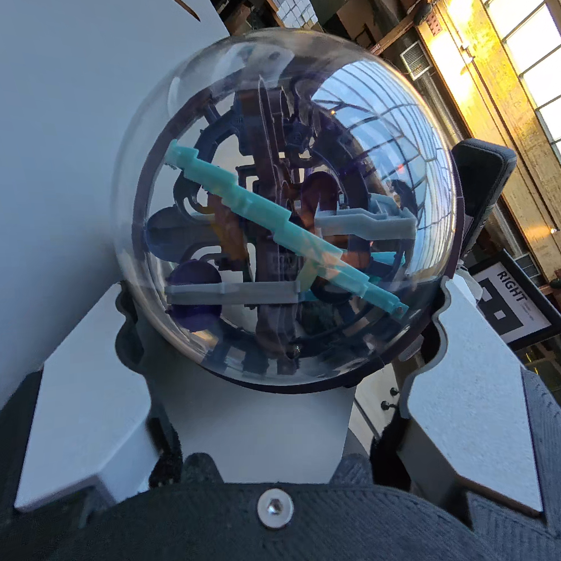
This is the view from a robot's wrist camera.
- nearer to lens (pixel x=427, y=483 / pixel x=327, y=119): Pixel x=427, y=483
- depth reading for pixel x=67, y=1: 0.255 m
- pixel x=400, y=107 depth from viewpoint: 0.113 m
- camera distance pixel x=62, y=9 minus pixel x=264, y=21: -2.598 m
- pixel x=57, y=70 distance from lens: 0.208 m
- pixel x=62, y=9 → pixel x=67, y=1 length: 0.018 m
